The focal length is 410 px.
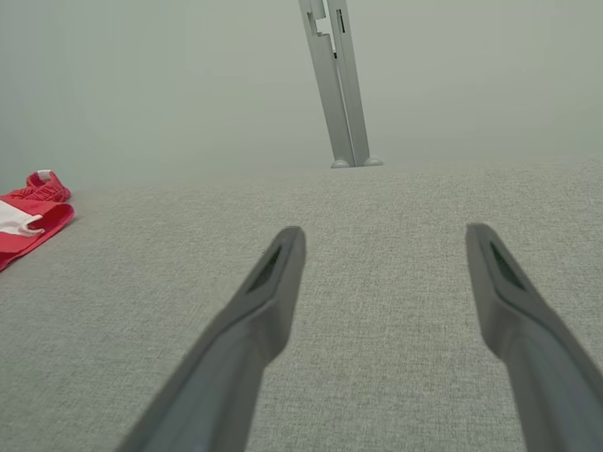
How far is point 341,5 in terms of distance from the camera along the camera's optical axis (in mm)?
626

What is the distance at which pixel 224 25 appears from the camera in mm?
709

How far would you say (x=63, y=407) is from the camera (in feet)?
0.865

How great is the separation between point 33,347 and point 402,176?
32.5 cm

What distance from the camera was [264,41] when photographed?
701 mm

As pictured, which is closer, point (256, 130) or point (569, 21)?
point (569, 21)

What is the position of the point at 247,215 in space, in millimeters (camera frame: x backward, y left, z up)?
(-397, 49, 10)

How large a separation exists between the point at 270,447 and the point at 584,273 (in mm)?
205

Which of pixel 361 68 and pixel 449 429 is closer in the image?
pixel 449 429

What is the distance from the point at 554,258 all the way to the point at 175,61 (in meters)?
0.735

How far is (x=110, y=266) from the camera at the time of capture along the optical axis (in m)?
0.377

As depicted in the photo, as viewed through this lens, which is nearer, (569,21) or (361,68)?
(569,21)

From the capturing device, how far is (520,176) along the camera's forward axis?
345mm

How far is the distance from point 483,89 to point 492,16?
4.39 inches

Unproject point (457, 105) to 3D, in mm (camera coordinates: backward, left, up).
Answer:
(-649, -262, 203)

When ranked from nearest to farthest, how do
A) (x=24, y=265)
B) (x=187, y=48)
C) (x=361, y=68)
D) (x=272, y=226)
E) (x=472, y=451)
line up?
(x=472, y=451) < (x=272, y=226) < (x=24, y=265) < (x=361, y=68) < (x=187, y=48)

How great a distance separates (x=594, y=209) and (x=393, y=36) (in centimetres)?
45.9

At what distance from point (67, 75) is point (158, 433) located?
0.978m

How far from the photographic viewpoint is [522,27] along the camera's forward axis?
0.554 meters

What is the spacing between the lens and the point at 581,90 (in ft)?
1.872

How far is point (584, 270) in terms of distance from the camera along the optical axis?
231 millimetres

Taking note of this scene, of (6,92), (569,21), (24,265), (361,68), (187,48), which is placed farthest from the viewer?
(6,92)

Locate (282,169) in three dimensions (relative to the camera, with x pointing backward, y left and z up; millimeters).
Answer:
(-832, 35, 113)
